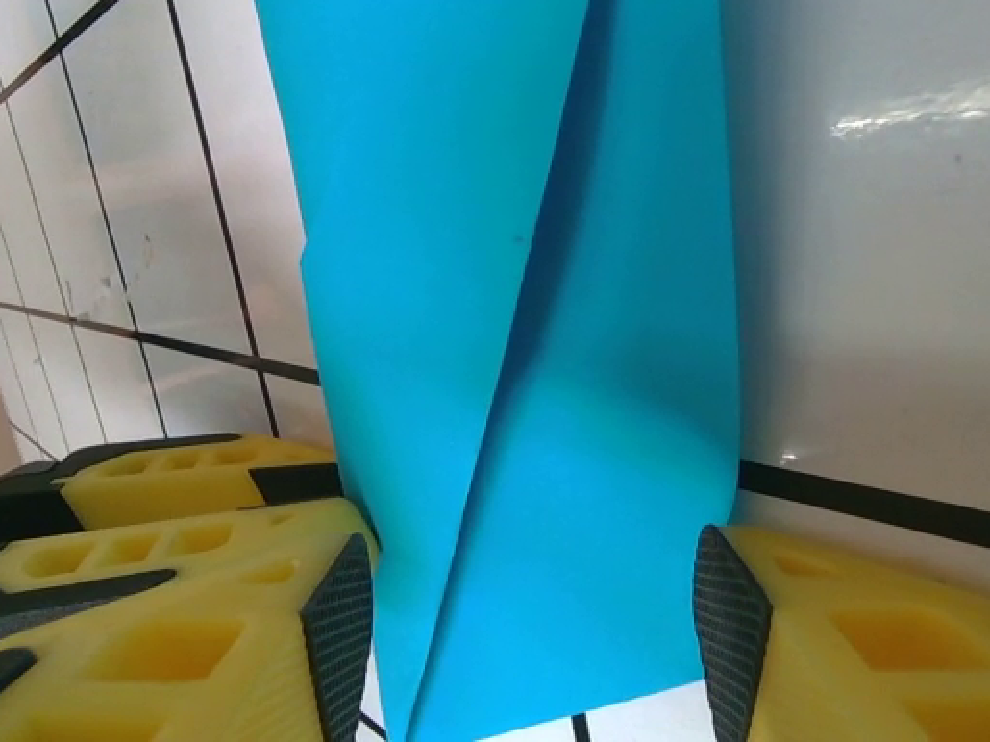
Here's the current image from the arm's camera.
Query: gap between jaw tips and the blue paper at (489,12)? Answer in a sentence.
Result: Distance is 0.068 m.
